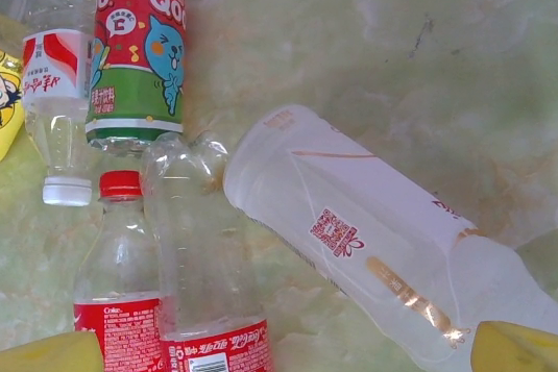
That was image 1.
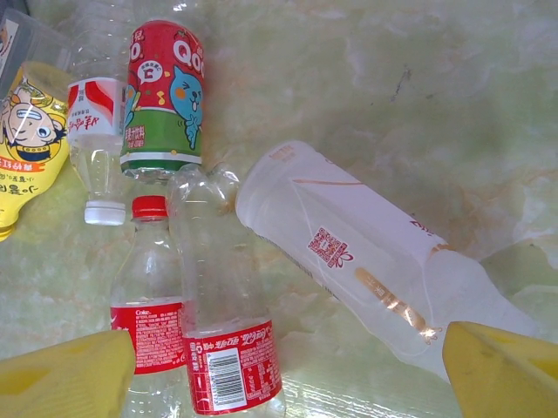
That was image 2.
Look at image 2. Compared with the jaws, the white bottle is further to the right in the image.
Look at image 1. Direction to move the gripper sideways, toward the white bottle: right.
